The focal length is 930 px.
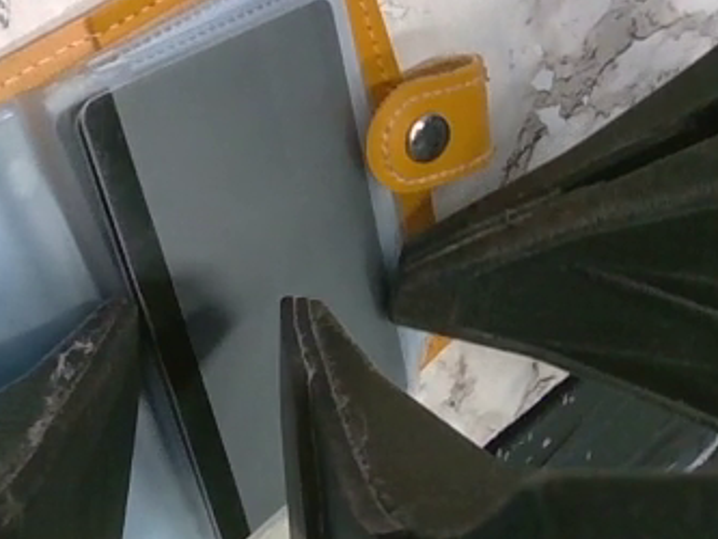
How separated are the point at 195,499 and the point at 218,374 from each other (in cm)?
2.6

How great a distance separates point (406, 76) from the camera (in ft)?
0.623

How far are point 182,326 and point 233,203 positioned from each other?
0.075 ft

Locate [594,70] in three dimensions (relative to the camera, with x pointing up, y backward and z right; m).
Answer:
(0.052, -0.245, 0.060)

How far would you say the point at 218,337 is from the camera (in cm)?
16.3

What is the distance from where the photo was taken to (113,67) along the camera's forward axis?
0.140 metres

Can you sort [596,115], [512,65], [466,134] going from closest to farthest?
[466,134] < [512,65] < [596,115]

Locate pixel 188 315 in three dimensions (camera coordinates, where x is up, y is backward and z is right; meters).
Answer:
(-0.008, -0.158, -0.029)

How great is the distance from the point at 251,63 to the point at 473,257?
54 mm

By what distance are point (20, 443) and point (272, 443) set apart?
97 millimetres

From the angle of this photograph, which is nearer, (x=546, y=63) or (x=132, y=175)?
(x=132, y=175)

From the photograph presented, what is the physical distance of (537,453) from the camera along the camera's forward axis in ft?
0.861

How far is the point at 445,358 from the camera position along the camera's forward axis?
0.730 feet

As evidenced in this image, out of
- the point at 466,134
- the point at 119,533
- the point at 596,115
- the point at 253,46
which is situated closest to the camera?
the point at 119,533

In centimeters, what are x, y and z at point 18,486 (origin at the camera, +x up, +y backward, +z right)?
(-1.7, -7.4, -2.8)

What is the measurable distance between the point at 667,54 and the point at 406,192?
0.119m

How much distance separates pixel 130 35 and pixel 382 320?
0.082m

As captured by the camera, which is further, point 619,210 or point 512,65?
point 512,65

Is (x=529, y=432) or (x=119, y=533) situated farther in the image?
(x=529, y=432)

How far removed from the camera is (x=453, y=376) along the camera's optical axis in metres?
0.226

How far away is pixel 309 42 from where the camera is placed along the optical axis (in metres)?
0.165

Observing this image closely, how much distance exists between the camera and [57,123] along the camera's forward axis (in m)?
0.135

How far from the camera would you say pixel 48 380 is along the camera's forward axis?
0.337 ft
